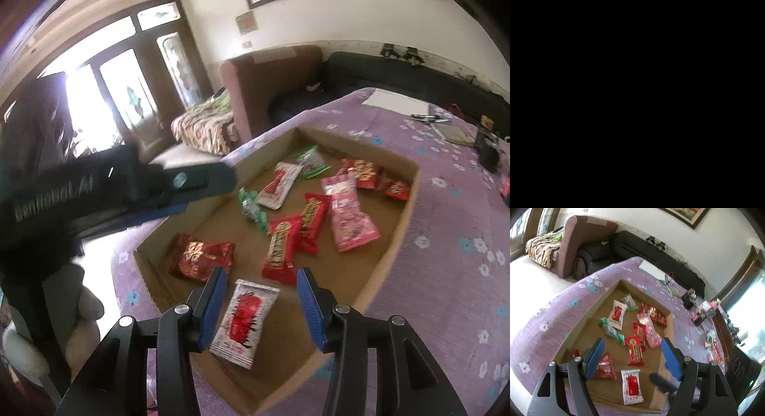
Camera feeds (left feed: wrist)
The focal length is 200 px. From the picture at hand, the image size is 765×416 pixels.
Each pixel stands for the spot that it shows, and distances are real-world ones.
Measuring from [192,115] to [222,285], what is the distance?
8.092ft

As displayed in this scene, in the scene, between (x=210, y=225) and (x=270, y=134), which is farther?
(x=270, y=134)

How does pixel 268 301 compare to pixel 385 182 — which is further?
pixel 385 182

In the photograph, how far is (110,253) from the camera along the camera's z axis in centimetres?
24.6

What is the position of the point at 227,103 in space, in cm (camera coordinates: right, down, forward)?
(-34.4, -123.6, 180.5)

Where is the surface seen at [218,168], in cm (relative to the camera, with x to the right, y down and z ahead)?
(-2.2, -2.7, 9.8)

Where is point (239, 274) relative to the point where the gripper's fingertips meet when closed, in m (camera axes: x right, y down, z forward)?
(-0.021, 0.016, 0.054)

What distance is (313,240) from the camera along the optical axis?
17.3cm

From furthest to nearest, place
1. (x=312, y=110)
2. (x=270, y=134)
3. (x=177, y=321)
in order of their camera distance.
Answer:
(x=312, y=110)
(x=270, y=134)
(x=177, y=321)

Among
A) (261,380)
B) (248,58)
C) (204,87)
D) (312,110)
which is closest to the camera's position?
(261,380)

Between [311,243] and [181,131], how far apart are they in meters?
2.45

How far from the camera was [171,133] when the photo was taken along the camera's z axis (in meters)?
2.64

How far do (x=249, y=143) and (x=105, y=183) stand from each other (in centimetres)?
32.7

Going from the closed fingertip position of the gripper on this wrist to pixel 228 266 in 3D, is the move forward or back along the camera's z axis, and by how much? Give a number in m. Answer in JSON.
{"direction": "forward", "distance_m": 0.053}

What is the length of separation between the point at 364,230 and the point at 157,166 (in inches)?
6.75

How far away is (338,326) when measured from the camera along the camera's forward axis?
0.230ft

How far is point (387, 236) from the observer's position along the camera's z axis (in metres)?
0.17

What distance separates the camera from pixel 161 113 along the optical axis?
7.881 ft

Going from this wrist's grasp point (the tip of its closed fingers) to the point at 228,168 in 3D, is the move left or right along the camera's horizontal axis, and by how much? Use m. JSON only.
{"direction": "left", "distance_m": 0.018}

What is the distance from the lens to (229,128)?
1.47m

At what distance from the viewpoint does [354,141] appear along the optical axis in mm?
231

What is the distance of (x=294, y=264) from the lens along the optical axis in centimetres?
17.7

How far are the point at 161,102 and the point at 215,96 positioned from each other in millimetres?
891

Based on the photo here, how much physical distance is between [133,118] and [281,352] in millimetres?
3189

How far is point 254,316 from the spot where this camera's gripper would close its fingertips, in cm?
4.2

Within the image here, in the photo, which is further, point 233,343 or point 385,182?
point 385,182

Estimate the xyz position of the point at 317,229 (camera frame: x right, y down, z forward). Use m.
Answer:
(0.054, 0.009, 0.179)
